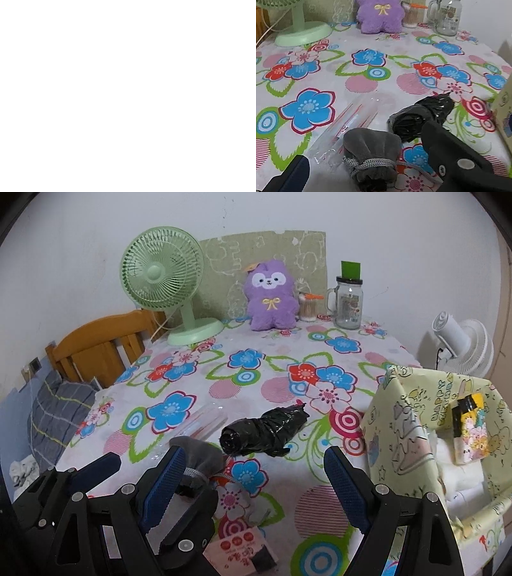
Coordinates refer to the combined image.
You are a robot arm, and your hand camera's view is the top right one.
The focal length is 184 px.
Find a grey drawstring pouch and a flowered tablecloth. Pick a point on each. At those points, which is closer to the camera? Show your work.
Grey drawstring pouch: pixel (373, 157), depth: about 15.6 cm
Flowered tablecloth: pixel (304, 83), depth: about 30.1 cm
Comparison: 15.6 < 30.1
Closer: grey drawstring pouch
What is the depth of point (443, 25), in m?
0.500
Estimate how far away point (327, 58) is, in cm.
36.9
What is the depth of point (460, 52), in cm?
42.5
